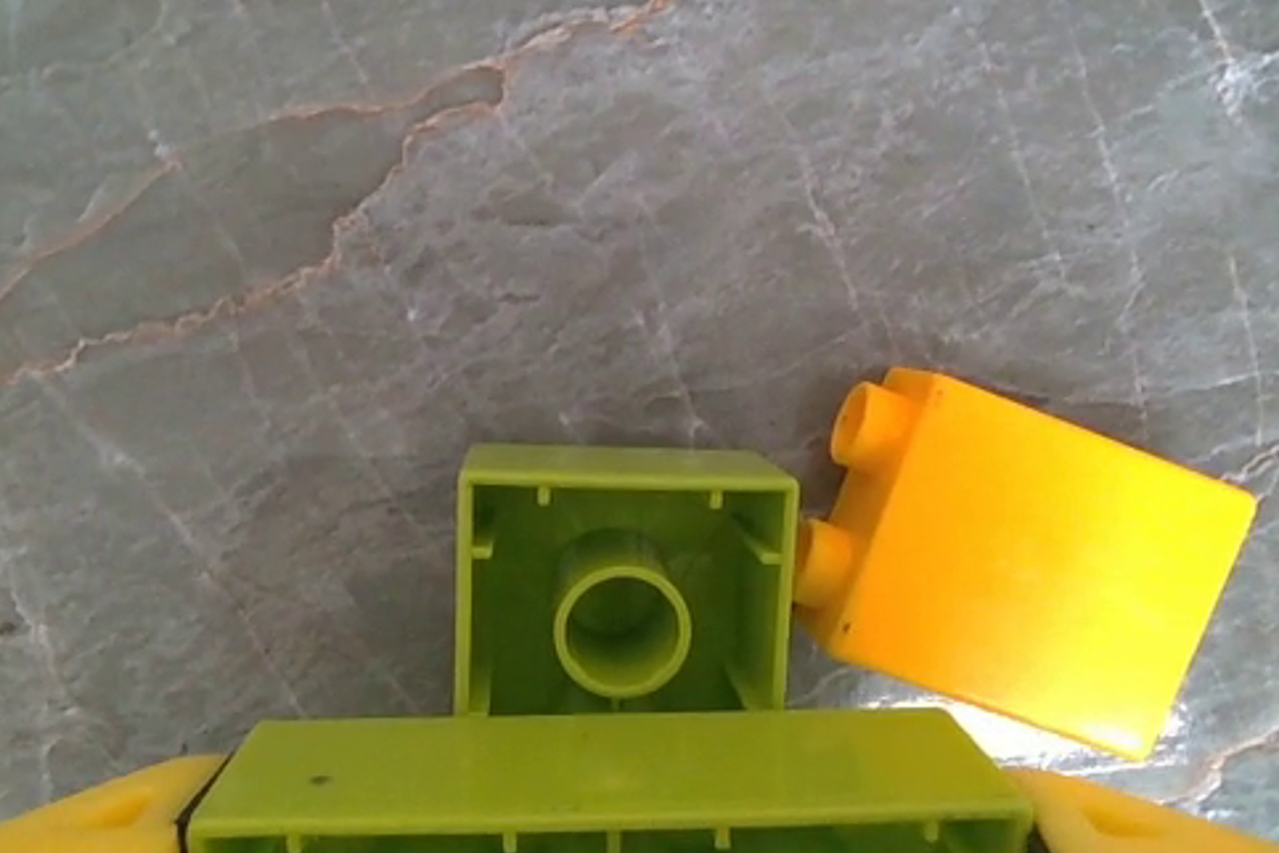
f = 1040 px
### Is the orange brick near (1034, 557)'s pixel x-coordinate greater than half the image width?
yes

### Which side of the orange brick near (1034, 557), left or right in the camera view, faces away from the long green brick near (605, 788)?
right

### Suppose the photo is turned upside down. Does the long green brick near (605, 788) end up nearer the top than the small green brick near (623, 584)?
yes

